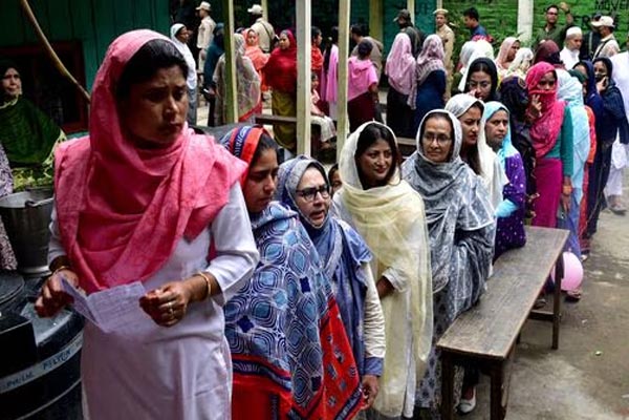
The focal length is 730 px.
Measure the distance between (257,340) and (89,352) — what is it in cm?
50

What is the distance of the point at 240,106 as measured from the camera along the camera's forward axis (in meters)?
9.00

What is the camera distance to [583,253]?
675 centimetres

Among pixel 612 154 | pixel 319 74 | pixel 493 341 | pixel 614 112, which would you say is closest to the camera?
pixel 493 341

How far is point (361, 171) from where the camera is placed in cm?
326

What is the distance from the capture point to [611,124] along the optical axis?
22.1 ft

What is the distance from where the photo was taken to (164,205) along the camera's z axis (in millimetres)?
1642

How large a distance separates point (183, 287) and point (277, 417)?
77 centimetres

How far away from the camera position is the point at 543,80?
5.39 m

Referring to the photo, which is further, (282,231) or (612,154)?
(612,154)

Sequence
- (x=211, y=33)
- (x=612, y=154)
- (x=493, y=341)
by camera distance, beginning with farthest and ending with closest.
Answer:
(x=211, y=33), (x=612, y=154), (x=493, y=341)

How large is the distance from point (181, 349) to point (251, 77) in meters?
7.52

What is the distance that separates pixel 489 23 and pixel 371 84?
256 inches

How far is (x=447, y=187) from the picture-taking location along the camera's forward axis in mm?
3533

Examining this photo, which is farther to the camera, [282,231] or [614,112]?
[614,112]

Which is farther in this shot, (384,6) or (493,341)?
(384,6)

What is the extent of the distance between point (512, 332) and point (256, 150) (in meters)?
1.85

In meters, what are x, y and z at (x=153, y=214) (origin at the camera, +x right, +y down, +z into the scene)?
(-0.36, 0.01, 1.63)

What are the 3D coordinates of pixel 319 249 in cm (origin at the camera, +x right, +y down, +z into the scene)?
(2, 14, 262)

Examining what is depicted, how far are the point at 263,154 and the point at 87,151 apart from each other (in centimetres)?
59

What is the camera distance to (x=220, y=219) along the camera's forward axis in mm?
1729

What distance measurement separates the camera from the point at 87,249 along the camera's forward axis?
1.70m

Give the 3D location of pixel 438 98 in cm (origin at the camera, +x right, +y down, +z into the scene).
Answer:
(152, -137, 898)
